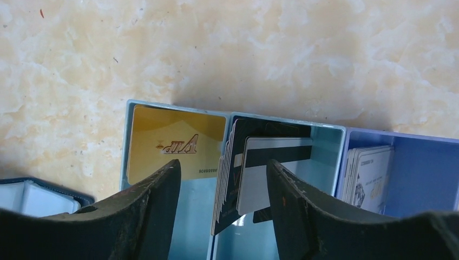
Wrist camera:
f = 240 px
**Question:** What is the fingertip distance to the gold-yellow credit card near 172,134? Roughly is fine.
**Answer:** 0.05 meters

